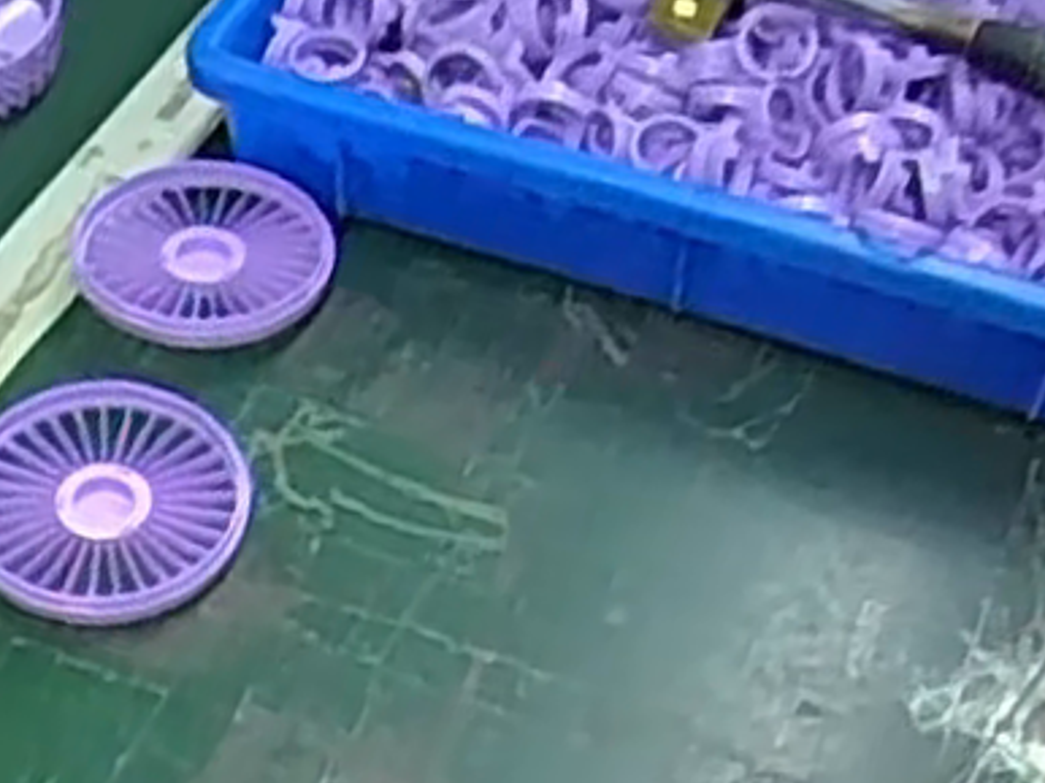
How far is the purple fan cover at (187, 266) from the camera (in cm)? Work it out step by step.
Edge pixels: (71, 254), (336, 254)
Physical size: about 9.3 cm
Size in pixels = 336 - 71 = 265 px
Focal length: about 1910 px
Distance from the camera = focal length * physical size / size in pixels = 1910 * 9.3 / 265 = 67.0 cm
